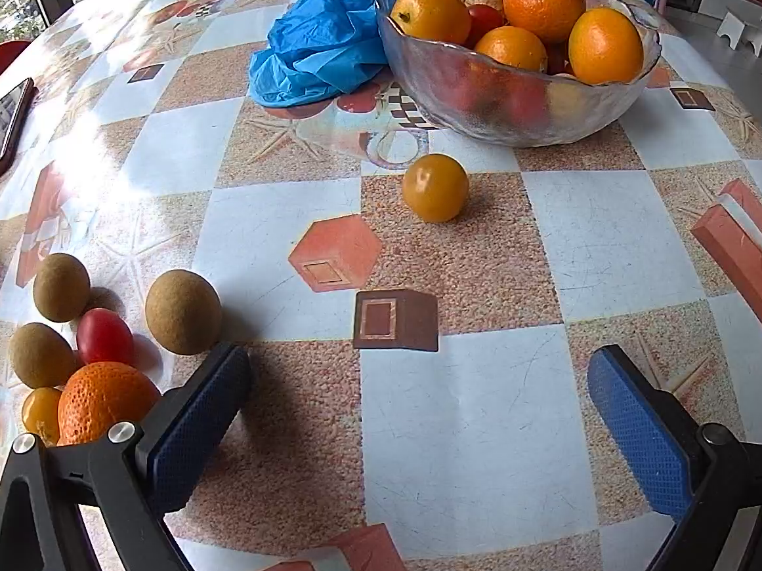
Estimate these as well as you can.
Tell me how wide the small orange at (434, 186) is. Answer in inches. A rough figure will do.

About 1 in

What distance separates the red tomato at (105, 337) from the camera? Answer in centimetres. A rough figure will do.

About 10 cm

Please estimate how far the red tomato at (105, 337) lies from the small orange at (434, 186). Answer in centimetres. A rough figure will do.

About 12 cm

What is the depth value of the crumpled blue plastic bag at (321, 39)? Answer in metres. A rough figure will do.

About 0.18 m

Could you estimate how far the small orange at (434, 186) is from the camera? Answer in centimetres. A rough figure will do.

About 13 cm

